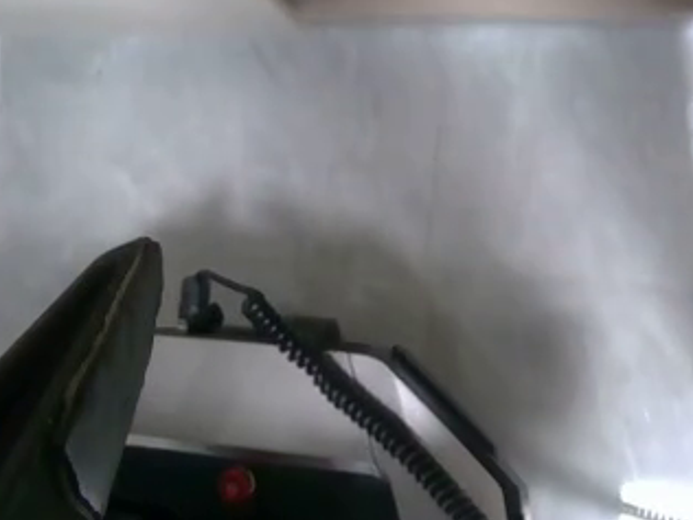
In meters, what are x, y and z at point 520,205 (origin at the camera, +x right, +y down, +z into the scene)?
(0.179, -0.056, 0.722)

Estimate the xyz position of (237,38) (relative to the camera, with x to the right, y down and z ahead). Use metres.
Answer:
(-0.118, -0.243, 0.796)

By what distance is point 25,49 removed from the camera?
0.861 metres

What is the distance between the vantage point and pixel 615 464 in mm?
703

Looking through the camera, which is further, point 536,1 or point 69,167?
point 69,167

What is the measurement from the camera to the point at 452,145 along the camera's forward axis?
0.738 meters

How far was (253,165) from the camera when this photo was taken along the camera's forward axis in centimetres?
79.6

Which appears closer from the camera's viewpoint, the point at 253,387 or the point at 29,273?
the point at 253,387

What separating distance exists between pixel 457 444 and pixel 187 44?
543 mm

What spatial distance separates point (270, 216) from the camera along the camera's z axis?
2.605ft

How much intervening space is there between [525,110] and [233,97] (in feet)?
1.040

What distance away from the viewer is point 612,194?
0.696m

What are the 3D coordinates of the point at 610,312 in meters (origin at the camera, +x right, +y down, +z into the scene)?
(0.266, 0.053, 0.701)

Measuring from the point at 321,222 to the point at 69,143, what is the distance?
1.048 feet

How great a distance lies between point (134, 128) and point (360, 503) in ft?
1.651

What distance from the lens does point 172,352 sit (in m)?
0.597

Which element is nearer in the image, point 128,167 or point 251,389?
point 251,389

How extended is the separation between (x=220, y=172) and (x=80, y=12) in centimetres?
21.3

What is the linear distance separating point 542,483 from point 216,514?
341 mm

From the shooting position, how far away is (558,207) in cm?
71.2

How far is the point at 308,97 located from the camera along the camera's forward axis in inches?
30.61
